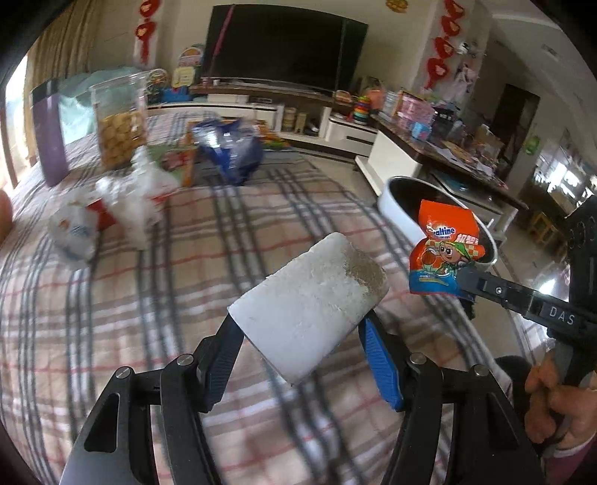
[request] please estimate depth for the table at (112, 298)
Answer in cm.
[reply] 12.9 centimeters.
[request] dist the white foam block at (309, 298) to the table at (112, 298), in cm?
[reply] 15.2 centimeters.
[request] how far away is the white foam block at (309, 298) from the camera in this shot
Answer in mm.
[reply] 106 millimeters.
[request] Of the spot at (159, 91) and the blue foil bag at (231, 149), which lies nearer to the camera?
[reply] The blue foil bag at (231, 149).
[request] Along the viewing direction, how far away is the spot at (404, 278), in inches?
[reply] 8.1 inches.
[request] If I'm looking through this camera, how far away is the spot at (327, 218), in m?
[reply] 0.227 meters.
